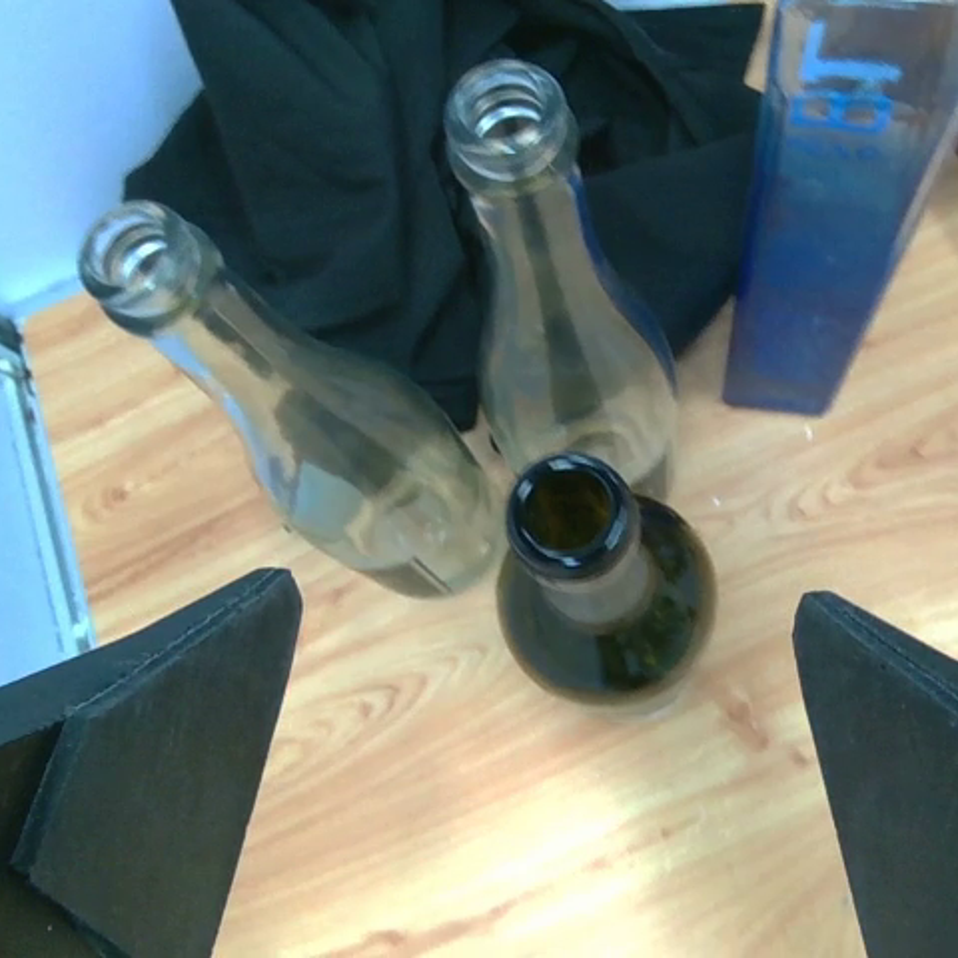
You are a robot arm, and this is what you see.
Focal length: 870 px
With pixel rows counted downward from the top edge, which has the larger row number, the upright dark green bottle near (607, 579) or the square blue bottle near (853, 200)?
[A] the square blue bottle
[B] the upright dark green bottle
Answer: B
Applying a synthetic depth-of-field filter focused right near the lens, which would lose less detail, the upright dark green bottle near (607, 579) or the square blue bottle near (853, 200)?
[A] the upright dark green bottle
[B] the square blue bottle
Answer: A
As a shutter curtain closes across the frame starting from the right, which is hidden last, the upright dark green bottle near (607, 579) or the square blue bottle near (853, 200)?
[A] the upright dark green bottle
[B] the square blue bottle
Answer: A
Pushing the upright dark green bottle near (607, 579) in a straight line until it touches the square blue bottle near (853, 200): which way does the upright dark green bottle near (607, 579) travel in the camera's view, right or left?
[A] right
[B] left
Answer: A
If the robot collected items in top-down order as shown in the photo, which of the square blue bottle near (853, 200) or the upright dark green bottle near (607, 579) would be collected earlier?
[A] the square blue bottle
[B] the upright dark green bottle
Answer: A
